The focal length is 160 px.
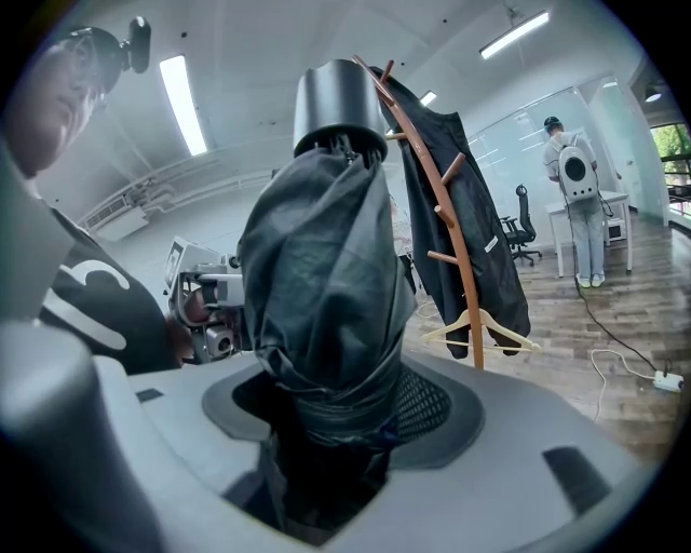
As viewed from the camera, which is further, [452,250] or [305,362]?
[452,250]

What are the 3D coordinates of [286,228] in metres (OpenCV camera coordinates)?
(-0.026, -0.020, 0.068)

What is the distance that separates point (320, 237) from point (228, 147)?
3342 mm

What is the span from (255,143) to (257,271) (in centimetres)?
338.6

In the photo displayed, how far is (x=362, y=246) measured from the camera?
0.237ft

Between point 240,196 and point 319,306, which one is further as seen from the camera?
point 240,196

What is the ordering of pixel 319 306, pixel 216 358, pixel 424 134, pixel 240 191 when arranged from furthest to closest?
pixel 240 191 → pixel 424 134 → pixel 216 358 → pixel 319 306

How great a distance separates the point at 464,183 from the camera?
34.2 centimetres

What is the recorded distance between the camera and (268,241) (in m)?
0.07

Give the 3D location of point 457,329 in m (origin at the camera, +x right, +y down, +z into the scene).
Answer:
(0.397, 0.202, 0.502)

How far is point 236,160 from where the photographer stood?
2.18 meters

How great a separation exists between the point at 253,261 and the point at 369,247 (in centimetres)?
5.5

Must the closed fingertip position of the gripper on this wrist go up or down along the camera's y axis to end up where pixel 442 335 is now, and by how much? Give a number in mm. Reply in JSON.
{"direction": "down", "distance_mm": 186}

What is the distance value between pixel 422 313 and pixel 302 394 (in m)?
2.24

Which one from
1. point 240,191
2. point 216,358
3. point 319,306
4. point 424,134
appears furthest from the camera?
point 240,191

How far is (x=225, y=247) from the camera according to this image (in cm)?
246.4

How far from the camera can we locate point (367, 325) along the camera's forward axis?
0.07m

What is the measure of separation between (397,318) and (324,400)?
59mm

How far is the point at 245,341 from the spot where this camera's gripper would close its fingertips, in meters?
0.15

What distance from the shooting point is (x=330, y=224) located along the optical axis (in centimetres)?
7.1

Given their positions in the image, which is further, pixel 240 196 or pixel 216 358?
pixel 240 196

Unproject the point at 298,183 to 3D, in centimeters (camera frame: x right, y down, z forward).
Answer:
(-2.3, -4.4, 7.1)

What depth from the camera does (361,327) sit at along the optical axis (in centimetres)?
7.2

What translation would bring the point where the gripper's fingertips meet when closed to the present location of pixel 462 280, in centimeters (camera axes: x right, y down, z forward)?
(33.9, -3.4, 30.1)

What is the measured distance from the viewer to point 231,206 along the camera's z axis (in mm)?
2451

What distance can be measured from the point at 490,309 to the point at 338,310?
1.772 feet

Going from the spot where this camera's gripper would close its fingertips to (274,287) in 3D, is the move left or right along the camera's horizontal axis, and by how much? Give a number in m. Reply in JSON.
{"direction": "left", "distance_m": 0.026}
